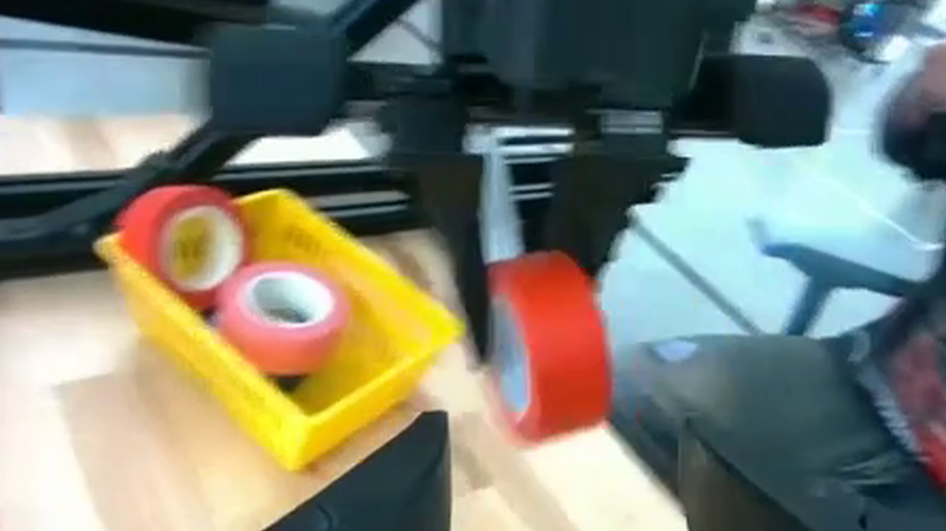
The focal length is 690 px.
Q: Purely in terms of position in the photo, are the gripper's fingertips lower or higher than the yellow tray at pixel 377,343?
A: lower
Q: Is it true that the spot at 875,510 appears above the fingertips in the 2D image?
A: no
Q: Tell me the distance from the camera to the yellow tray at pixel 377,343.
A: 37.2 cm
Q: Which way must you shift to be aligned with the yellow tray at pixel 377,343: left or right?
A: left
